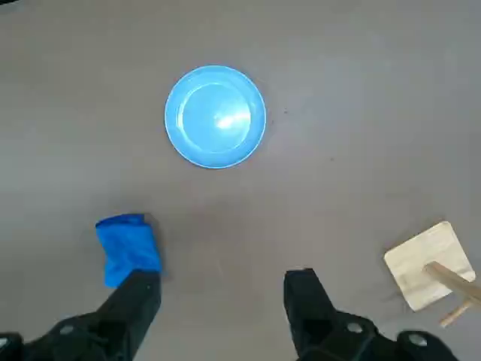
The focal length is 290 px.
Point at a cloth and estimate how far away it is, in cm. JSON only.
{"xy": [127, 248], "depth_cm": 59.4}
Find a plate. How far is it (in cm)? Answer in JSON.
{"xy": [215, 116], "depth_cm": 58.2}
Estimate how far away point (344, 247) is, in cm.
63.5
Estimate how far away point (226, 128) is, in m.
0.59
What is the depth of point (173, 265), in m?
0.64
